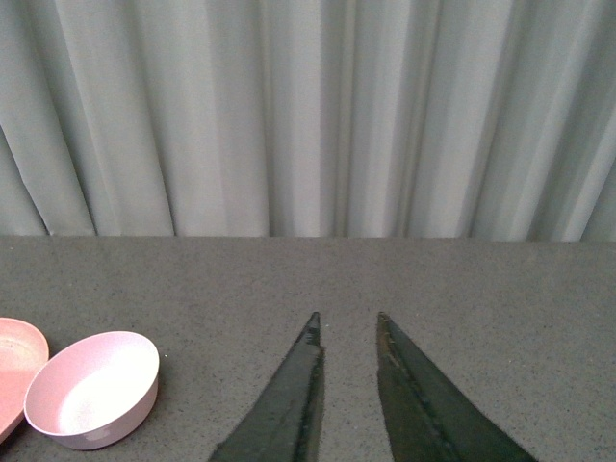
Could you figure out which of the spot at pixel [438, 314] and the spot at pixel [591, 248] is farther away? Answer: The spot at pixel [591, 248].
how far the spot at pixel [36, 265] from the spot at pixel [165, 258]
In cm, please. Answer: 20.8cm.
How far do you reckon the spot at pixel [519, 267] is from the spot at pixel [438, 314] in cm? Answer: 20.5cm.
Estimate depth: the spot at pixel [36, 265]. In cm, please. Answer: 62.1cm.
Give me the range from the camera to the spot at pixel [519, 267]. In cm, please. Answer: 62.8cm.
